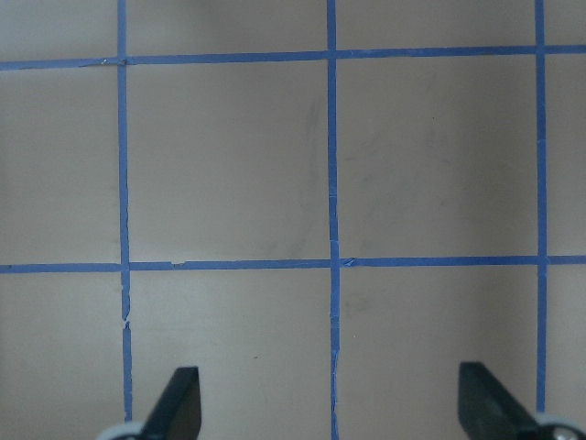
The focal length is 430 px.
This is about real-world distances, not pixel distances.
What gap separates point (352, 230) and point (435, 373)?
0.626 feet

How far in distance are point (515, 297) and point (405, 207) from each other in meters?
0.163

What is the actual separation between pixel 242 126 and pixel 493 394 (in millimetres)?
417

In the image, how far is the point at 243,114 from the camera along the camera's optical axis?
0.488 meters

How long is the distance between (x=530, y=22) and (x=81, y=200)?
1.811ft

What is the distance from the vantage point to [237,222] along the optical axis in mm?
492

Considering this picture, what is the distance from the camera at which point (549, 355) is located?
19.18 inches

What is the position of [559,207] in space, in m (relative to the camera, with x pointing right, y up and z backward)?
(0.302, 0.016, -0.482)

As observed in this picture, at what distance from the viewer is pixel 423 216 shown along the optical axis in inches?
19.15

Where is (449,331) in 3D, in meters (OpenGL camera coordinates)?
(0.178, -0.127, -0.489)

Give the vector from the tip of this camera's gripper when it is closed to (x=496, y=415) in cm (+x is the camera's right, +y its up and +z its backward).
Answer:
(4.4, 0.3, 4.2)

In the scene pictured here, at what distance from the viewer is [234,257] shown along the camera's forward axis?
49.3cm

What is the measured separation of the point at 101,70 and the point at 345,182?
311 millimetres

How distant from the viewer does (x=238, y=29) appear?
0.486 metres

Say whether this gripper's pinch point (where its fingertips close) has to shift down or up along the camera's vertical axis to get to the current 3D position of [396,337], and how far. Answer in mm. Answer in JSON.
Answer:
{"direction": "down", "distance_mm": 77}

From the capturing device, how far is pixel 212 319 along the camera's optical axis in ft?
1.623

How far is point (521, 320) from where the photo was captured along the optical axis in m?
0.487

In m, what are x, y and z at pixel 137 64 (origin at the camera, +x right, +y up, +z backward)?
(-0.180, 0.181, -0.490)

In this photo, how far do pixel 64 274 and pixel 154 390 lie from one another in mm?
172

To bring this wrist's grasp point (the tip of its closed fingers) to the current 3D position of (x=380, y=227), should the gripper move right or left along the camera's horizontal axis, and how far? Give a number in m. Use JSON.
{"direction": "right", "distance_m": 0.087}

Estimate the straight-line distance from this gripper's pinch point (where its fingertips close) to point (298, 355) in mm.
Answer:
347

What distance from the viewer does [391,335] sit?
1.610 feet
